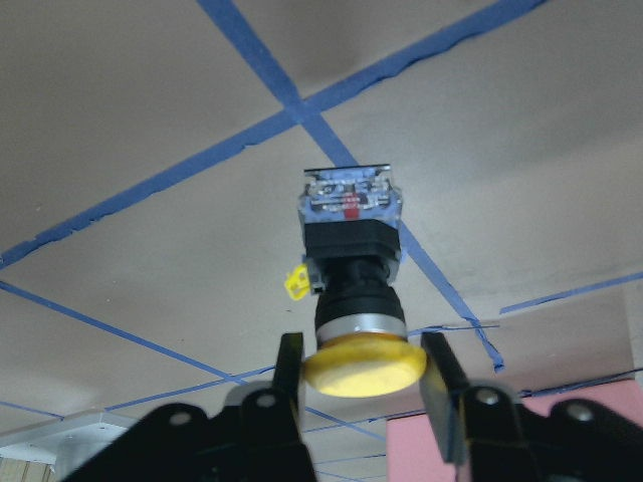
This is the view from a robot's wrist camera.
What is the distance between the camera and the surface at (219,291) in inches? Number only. 12.6
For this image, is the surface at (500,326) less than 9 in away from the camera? Nope
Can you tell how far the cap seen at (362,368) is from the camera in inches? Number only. 5.3
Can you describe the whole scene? A pale surface is crossed by blue lines that look like tape, some of them intersecting. In the middle is a push-button switch with a yellow cap, a silver ring, a black body and a clear section at its far end, with the dark fingers of a gripper on either side of the cap. A pink object is in the lower right corner, and something white is at the lower left.
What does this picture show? A black two-fingered gripper is at a push-button switch with a yellow cap, above a pale surface marked with blue lines.
